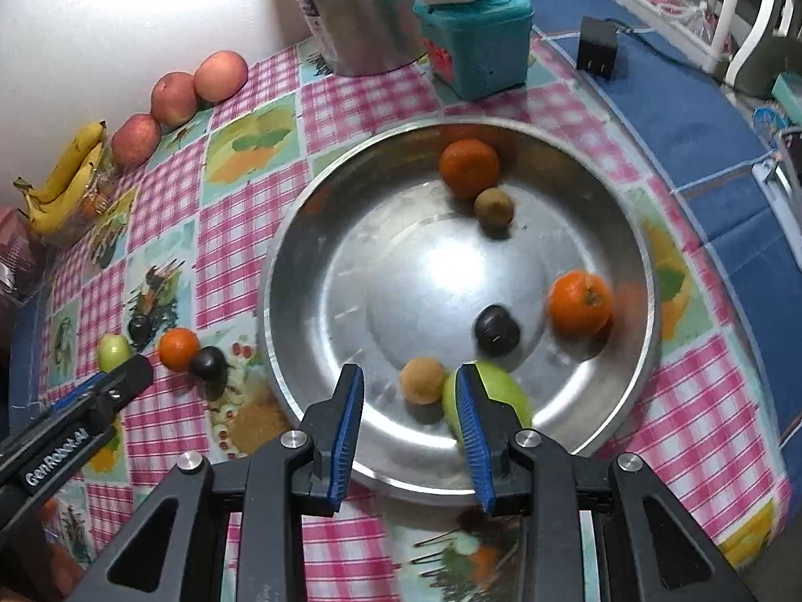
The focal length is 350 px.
farthest of the dark plum and the steel basin	steel basin
the dark plum width (real) (inches)	1.0
the brownish kiwi est. width (inches)	1.0
camera-nearest of the tan apricot and the black charger	tan apricot
